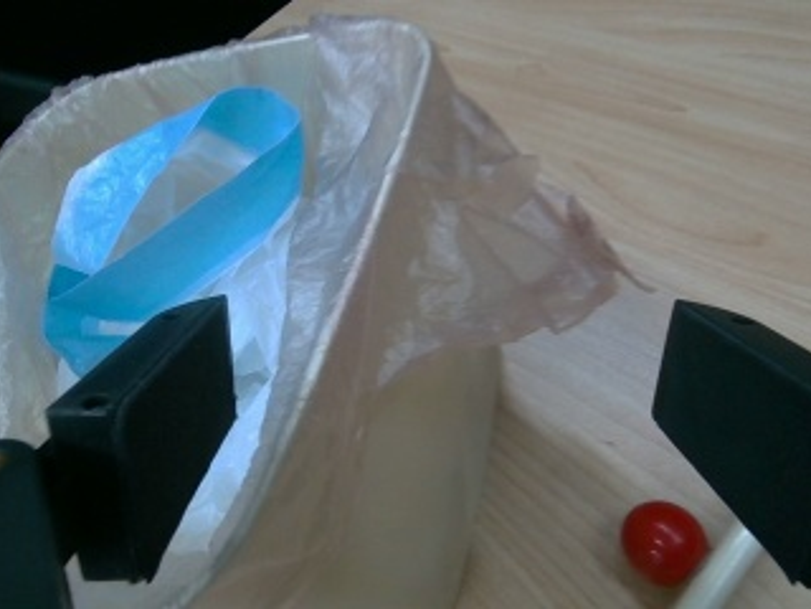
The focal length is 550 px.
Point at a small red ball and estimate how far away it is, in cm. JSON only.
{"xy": [665, 539], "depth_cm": 16.7}
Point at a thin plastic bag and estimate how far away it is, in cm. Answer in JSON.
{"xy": [432, 255], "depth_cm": 12.0}
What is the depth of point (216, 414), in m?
0.091
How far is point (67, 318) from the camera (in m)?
0.174
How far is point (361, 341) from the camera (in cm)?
10.9
